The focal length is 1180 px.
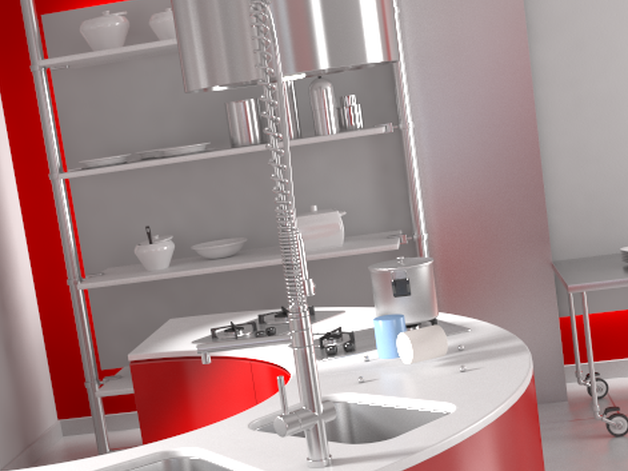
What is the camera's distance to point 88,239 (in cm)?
594

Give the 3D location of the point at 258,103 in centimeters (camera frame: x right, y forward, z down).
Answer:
(-25, 536, -59)

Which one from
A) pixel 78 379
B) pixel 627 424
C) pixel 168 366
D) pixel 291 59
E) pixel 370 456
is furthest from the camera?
pixel 78 379

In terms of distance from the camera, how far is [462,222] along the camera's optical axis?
5.67 meters

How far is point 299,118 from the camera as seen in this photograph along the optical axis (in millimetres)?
5341

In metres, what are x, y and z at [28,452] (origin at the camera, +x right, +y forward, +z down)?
(-1.44, 5.85, 1.09)

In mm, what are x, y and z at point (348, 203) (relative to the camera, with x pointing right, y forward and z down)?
(167, 5785, -154)

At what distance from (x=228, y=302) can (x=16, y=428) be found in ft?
4.03

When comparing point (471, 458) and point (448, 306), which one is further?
point (448, 306)

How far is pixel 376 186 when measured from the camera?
5.76m

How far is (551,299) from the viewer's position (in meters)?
5.67

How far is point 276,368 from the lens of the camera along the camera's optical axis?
333cm

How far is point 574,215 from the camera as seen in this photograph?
18.6 ft

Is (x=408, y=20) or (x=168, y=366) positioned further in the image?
(x=408, y=20)

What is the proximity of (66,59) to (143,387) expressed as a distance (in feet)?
6.85

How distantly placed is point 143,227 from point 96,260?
0.98ft

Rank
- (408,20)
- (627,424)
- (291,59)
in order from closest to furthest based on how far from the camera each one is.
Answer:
1. (291,59)
2. (627,424)
3. (408,20)

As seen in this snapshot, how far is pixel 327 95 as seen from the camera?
5.22 meters

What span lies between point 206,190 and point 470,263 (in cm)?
134

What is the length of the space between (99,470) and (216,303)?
3490 mm

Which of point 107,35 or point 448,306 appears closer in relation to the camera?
point 107,35

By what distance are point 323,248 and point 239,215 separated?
0.62 metres

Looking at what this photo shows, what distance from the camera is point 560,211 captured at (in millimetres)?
5685
